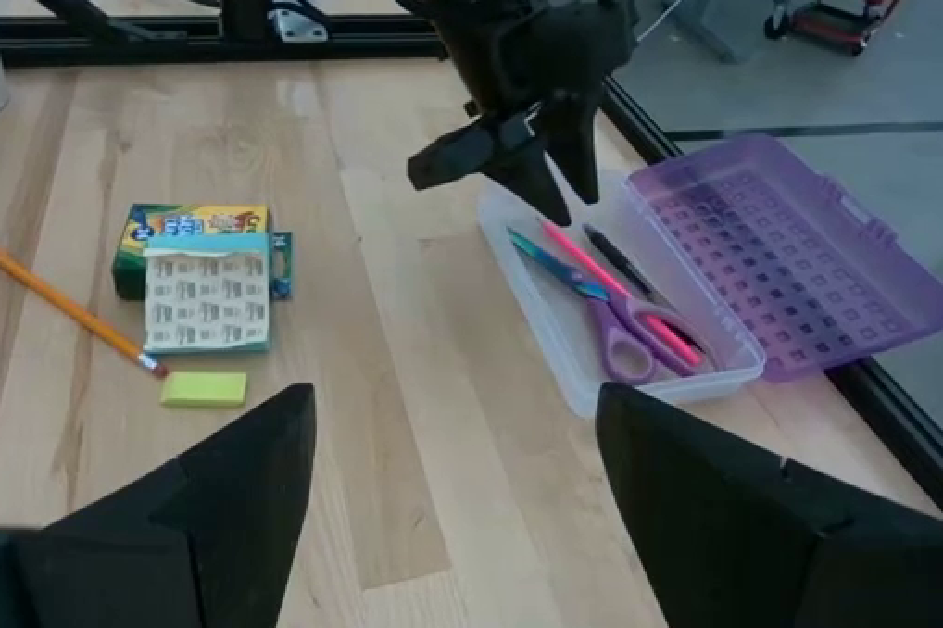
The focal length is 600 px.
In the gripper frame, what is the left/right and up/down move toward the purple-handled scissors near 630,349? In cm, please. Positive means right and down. (14.8, 11.8)
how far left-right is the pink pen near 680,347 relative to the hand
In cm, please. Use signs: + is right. 18.3
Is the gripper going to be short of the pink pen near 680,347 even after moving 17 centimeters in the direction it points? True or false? True.
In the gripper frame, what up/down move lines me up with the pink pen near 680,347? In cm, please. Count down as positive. 11.7
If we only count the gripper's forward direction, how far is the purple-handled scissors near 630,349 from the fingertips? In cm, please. 27.8
